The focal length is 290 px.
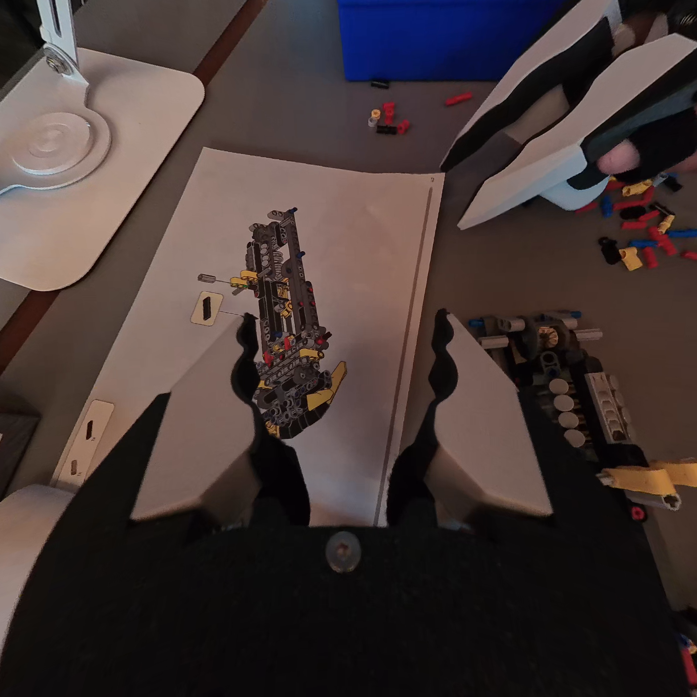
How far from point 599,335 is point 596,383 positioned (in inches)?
2.17

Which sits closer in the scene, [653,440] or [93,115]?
[653,440]

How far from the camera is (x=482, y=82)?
0.26m

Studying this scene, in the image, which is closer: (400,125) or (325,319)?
(325,319)

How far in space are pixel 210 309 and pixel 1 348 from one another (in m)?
0.14

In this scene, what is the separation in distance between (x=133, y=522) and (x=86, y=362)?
0.610ft

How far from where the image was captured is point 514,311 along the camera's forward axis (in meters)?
0.20

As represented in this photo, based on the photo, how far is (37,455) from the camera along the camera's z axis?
174mm

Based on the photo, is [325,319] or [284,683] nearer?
[284,683]

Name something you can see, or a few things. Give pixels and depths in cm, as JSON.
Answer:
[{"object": "instruction page", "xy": [362, 241], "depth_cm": 21.1}, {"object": "half-built lego model", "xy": [573, 399], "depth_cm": 15.2}, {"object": "grey table", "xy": [301, 86], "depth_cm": 25.8}]

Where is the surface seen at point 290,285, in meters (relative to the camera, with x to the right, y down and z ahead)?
(-0.040, -0.043, 0.202)

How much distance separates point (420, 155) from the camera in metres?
0.23

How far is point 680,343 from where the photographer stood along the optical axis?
0.19 m

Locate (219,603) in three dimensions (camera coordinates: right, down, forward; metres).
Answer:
(-0.019, 0.038, 0.044)

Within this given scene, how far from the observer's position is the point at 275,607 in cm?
4.3

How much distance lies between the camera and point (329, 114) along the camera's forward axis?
24.8 cm

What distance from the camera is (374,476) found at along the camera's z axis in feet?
0.54

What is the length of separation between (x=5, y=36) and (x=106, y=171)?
2.16 m
